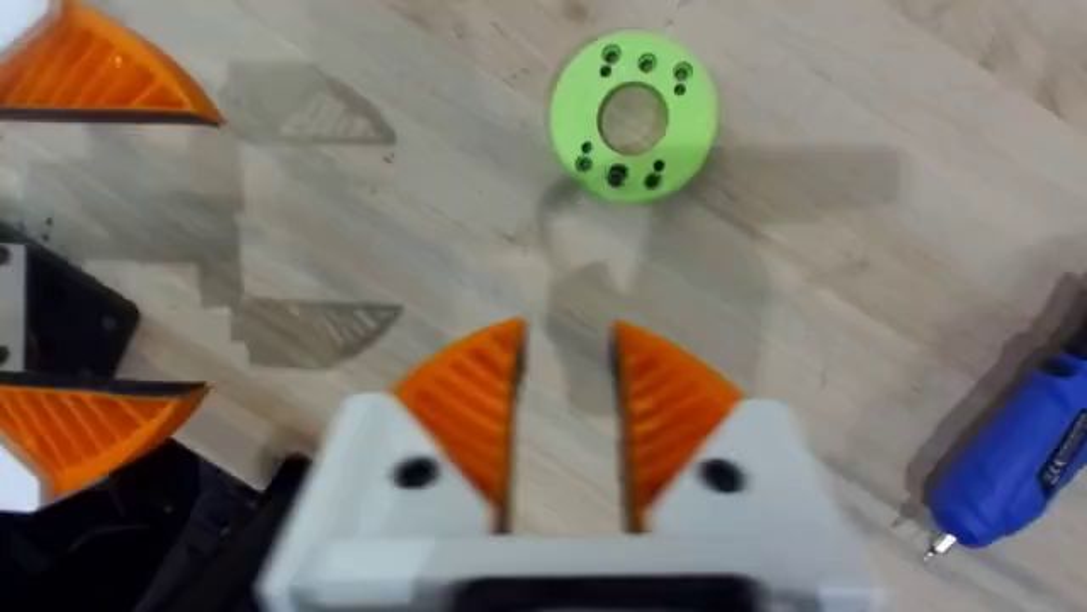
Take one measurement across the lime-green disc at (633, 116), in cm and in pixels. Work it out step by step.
Physical size ≈ 8.6 cm
Endpoints: (551, 116), (715, 116)
Size in pixels = 715 - 551 = 164 px
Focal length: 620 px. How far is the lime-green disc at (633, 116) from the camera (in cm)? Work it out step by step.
Depth = focal length * physical size / size in pixels = 620 * 8.6 / 164 = 32.5 cm
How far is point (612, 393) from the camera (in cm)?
38.2
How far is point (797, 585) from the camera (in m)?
0.094
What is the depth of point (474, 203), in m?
0.364
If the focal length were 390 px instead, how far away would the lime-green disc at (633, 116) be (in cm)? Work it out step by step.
Depth = focal length * physical size / size in pixels = 390 * 8.6 / 164 = 20.5 cm
